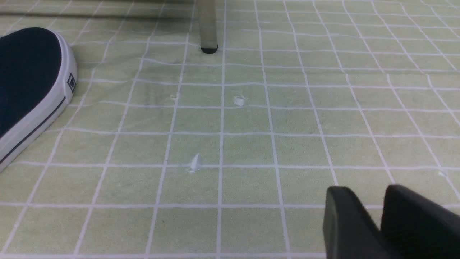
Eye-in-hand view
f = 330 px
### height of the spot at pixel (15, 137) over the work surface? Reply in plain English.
Relative to the work surface, the height of the spot at pixel (15, 137) is 0.022 metres.

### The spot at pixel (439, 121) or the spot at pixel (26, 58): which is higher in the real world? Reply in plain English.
Of the spot at pixel (439, 121) and the spot at pixel (26, 58), the spot at pixel (26, 58) is higher.

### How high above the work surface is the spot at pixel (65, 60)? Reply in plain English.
Relative to the work surface, the height of the spot at pixel (65, 60) is 0.035 metres.

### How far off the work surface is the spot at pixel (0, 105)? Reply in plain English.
The spot at pixel (0, 105) is 0.033 metres above the work surface.

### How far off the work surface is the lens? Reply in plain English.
The lens's height over the work surface is 0.217 metres.

